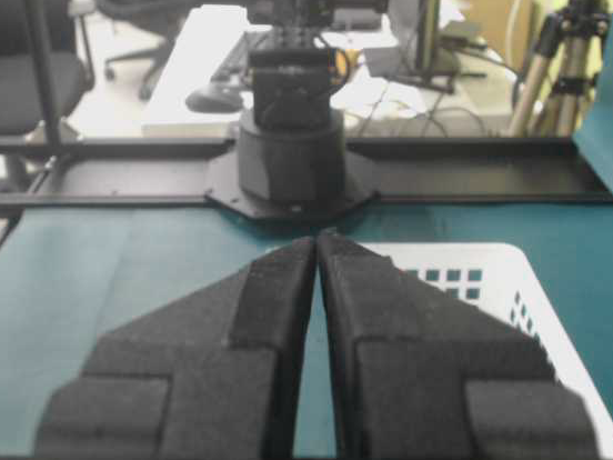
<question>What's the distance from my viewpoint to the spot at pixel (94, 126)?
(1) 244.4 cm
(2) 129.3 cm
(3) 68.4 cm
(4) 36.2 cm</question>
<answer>1</answer>
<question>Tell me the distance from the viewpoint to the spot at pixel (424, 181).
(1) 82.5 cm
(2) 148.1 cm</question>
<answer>1</answer>
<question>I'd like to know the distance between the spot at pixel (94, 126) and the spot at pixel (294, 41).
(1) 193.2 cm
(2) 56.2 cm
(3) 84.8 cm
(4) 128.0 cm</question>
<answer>1</answer>
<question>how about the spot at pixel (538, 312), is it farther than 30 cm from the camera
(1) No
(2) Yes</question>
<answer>2</answer>
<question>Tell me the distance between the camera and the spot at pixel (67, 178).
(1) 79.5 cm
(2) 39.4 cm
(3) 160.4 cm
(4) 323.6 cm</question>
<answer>1</answer>
